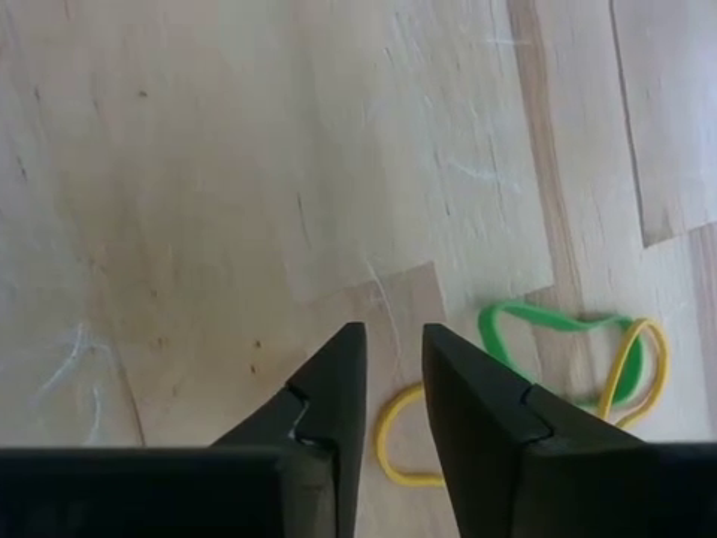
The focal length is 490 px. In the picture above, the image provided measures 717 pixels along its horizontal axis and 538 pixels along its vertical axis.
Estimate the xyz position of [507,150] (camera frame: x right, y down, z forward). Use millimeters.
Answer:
(47, -37, 152)

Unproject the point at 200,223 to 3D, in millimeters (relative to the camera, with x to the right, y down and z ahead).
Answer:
(-39, -11, 119)

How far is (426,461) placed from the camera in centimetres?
14.8

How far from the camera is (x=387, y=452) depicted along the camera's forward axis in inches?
5.62

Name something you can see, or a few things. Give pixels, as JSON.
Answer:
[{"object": "green band", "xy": [541, 320]}, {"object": "yellow band", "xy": [613, 380]}]

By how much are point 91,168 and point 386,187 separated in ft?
0.24

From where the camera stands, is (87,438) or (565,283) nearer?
(87,438)

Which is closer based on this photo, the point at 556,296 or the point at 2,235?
the point at 2,235

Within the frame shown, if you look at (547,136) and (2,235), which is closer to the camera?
(2,235)

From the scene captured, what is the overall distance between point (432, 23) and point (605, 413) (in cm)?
14.2

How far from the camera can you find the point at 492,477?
70 millimetres

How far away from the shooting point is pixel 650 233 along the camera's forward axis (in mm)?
178

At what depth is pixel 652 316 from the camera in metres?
0.18

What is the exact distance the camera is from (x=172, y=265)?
11.7 centimetres

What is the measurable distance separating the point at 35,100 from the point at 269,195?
0.06 m

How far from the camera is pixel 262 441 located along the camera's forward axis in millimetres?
57

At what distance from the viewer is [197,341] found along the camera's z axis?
0.12 metres
